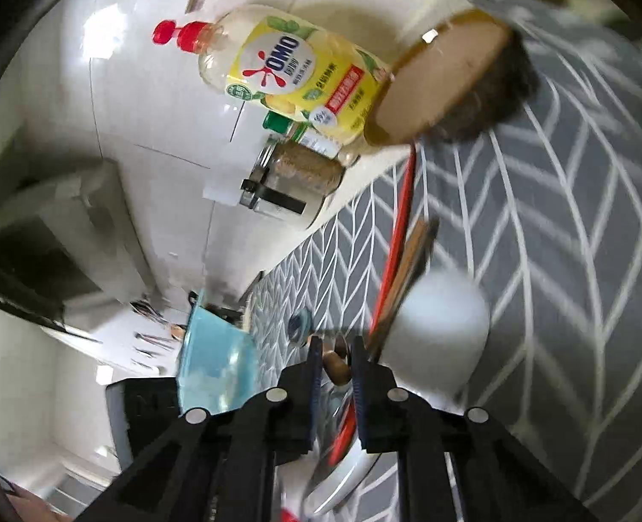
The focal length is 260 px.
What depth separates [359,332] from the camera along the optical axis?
0.17 meters

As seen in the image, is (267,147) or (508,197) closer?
(508,197)

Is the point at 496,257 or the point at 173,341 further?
the point at 173,341

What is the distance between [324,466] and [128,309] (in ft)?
6.30

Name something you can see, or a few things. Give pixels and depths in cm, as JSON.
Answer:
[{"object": "blue bowl", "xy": [217, 364], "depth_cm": 33.9}, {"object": "cup", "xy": [439, 330], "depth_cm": 10.8}, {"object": "bottle", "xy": [294, 78], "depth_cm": 17.7}]

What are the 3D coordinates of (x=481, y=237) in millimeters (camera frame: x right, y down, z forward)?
(73, -12, 102)

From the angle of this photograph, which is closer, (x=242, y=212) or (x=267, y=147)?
(x=267, y=147)

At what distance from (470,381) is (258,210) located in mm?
325

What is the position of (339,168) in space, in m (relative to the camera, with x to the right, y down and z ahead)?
(0.022, -0.114, 0.308)

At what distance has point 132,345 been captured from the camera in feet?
4.60

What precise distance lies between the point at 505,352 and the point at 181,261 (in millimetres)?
954

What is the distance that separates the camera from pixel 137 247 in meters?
0.75

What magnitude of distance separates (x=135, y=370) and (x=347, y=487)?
191.1cm

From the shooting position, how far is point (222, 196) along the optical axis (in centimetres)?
32.3

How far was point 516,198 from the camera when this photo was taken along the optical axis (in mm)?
88

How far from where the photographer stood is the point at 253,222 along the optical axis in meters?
0.56

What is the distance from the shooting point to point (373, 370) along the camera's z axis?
0.09m

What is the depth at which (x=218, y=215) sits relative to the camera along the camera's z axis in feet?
1.82
